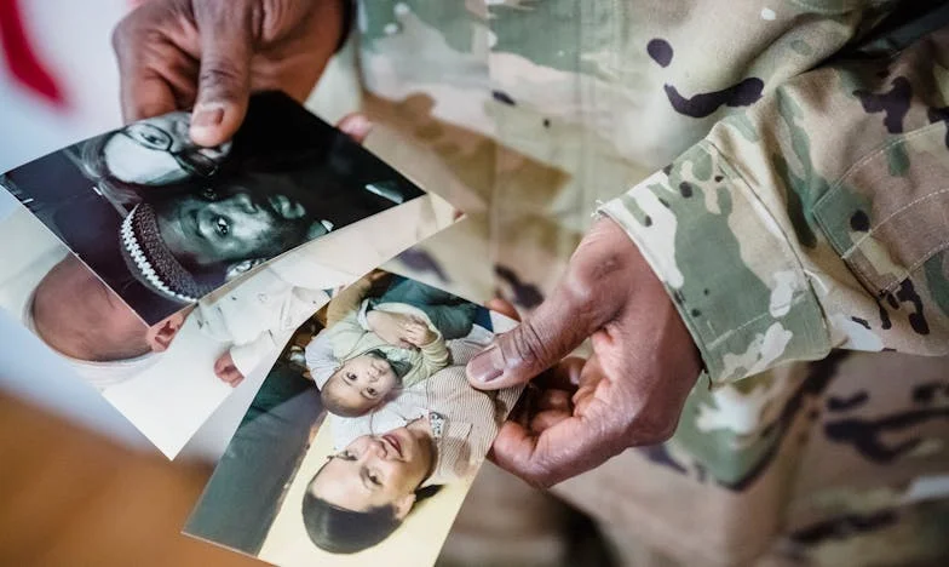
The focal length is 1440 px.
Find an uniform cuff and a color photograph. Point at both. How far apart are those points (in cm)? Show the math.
Uniform cuff: pixel (723, 265), depth: about 63.8 cm
Color photograph: pixel (360, 433), depth: about 65.3 cm
Difference in the image plane: about 17.9 cm
Depth difference = 65.3 - 63.8 = 1.5 cm
Straight-line distance = sqrt(difference in the image plane^2 + depth difference^2) = sqrt(17.9^2 + 1.5^2) = 18.0 cm
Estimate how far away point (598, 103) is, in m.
0.73
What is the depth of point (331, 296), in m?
0.70
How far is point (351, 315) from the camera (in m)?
0.69
